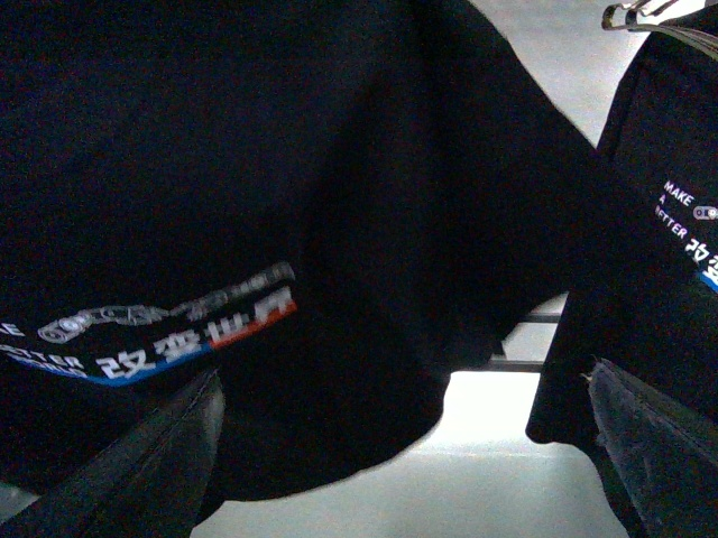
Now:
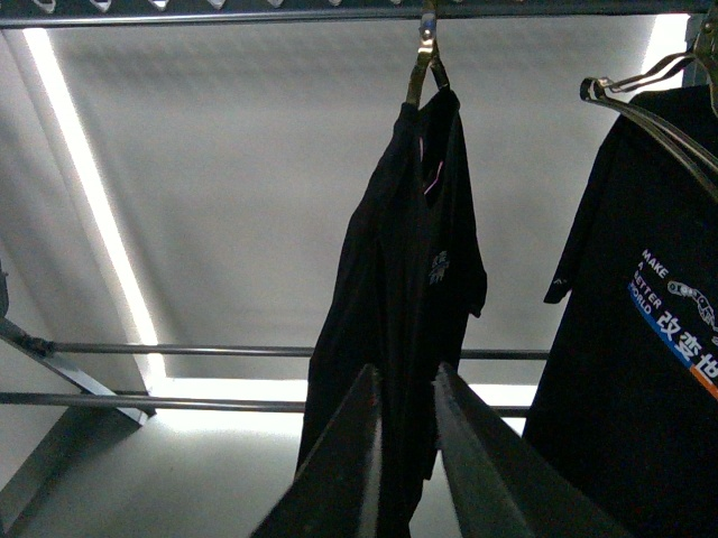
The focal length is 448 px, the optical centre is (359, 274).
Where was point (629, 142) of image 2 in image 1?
[650, 71]
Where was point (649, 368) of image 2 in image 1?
[673, 302]
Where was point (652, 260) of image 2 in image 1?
[675, 190]
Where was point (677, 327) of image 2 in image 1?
[705, 253]
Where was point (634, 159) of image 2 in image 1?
[656, 88]
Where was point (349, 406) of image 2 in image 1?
on the gripper
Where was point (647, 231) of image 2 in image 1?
[670, 161]
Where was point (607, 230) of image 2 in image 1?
[628, 166]
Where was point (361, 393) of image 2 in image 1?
on the gripper
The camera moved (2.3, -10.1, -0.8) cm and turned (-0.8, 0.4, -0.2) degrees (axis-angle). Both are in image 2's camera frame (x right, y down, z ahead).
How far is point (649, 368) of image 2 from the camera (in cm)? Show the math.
Same point in image 1: (673, 302)
Lens distortion: small
Corrected for the turn = (673, 302) rotated by (0.8, -0.4, 0.2) degrees = (668, 297)
Parallax in y = 297 - 368 = -71 px
Pixels from centre = 297 - 274 = 23 px
Depth = (focal length * move down - pixels from centre * move ahead) / parallax = (448 * (-10.1) - 23 * (-0.8)) / (-71) = (-4524.8 - (-18.4)) / (-71) = -4506.4 / (-71) = 63.5 cm
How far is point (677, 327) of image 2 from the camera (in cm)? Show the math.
Same point in image 1: (705, 253)
Lens distortion: small
Corrected for the turn = (705, 253) rotated by (0.8, -0.4, 0.2) degrees = (700, 248)
Parallax in y = 248 - 327 = -79 px
Pixels from centre = 248 - 274 = -26 px
Depth = (focal length * move down - pixels from centre * move ahead) / parallax = (448 * (-10.1) - (-26) * (-0.8)) / (-79) = (-4524.8 - 20.8) / (-79) = -4545.6 / (-79) = 57.5 cm
